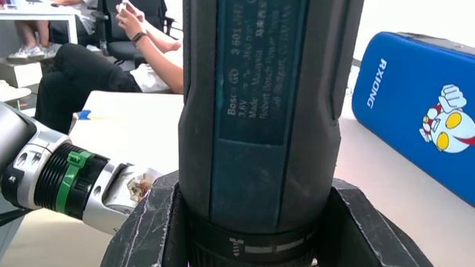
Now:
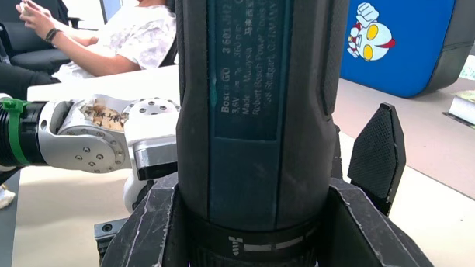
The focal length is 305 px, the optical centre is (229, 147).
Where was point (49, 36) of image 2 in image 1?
[135, 38]
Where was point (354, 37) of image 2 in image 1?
[431, 119]
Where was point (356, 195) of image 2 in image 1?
on the gripper
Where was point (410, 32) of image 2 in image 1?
out of view
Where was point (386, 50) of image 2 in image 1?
[465, 145]
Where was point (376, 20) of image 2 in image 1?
[462, 108]
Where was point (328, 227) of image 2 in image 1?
on the gripper
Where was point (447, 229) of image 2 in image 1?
out of view
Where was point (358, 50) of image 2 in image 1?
[432, 134]
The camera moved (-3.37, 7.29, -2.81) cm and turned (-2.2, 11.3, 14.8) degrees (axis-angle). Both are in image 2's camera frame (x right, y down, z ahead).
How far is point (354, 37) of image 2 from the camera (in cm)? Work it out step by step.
Match in image 1: (431, 119)
Lens distortion: small
With the camera's turn undone = (431, 119) rotated by (2.2, -11.3, -14.8) degrees = (342, 72)
Parallax in y = 72 - 37 = 35 px
Pixels from centre = 72 - 147 = -75 px
Depth = (focal length * move down - pixels from centre * move ahead) / parallax = (305 * 7.29 - (-75) * (-2.81)) / 35 = (2223.45 - 210.75) / 35 = 2012.7 / 35 = 57.5 cm
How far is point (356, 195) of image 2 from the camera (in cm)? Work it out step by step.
Match in image 1: it moves with the camera, so can't triangulate
Depth ≈ 7.3 cm
